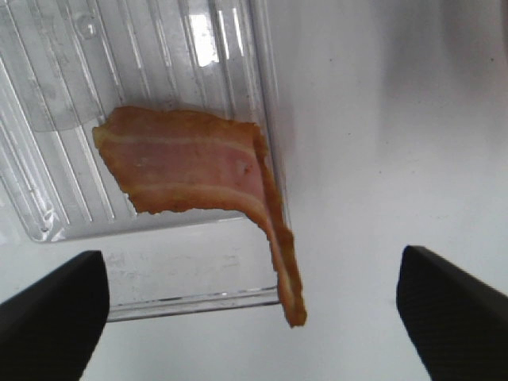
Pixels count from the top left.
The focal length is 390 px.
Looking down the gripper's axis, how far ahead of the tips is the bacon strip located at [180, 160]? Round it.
6 cm
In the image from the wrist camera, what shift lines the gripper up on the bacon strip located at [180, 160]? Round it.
left by 3 cm; up by 2 cm
